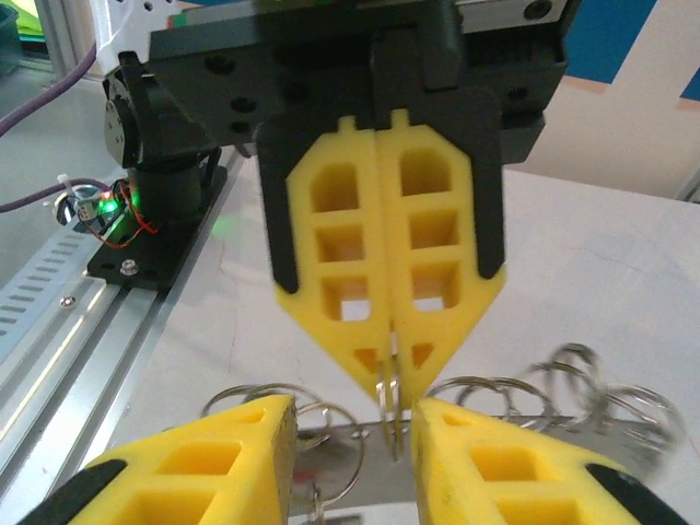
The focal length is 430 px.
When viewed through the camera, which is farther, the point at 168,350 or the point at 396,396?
the point at 168,350

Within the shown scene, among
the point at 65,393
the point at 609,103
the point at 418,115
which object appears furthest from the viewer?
the point at 609,103

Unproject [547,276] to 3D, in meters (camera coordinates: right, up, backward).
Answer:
(0.213, -0.015, -0.457)

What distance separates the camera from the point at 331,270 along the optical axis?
0.09 meters

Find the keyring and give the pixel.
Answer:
(388, 426)

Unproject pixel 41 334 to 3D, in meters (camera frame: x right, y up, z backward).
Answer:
(-0.219, -0.051, -0.303)

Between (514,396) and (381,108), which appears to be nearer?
(381,108)

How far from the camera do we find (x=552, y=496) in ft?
0.19

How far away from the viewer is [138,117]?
1.019 feet

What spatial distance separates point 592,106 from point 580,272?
322 mm

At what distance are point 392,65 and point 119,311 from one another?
317mm

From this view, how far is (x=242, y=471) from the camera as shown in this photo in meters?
0.06

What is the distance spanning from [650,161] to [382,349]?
0.80 m

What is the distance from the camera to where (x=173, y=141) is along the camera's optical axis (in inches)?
13.07

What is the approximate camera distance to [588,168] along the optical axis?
2.321 ft

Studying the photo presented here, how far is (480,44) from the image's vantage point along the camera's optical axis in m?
0.11

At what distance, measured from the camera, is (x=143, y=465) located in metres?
0.06

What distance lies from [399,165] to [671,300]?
505 millimetres
